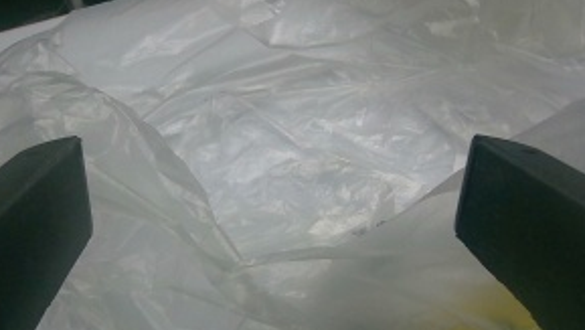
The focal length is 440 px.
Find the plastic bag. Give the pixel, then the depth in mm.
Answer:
(272, 126), 288 mm

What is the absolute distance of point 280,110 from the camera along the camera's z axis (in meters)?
0.30

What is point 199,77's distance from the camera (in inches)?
12.07

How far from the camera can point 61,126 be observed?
0.453ft

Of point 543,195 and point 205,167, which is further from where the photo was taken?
point 205,167

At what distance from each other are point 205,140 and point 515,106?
0.19 m

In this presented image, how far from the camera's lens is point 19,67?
0.18m

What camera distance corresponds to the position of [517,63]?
288 mm

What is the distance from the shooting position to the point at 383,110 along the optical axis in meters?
0.30

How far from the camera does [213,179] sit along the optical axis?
0.25 metres

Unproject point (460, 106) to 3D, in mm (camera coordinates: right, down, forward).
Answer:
(109, -38, 301)

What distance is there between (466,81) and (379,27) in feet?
0.24

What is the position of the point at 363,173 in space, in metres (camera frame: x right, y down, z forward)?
(0.040, 0.005, 0.260)

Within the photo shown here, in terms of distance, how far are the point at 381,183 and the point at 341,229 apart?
44mm

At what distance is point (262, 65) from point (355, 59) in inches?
2.75

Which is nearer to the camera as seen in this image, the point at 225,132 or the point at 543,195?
the point at 543,195

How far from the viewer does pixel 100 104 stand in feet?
0.46
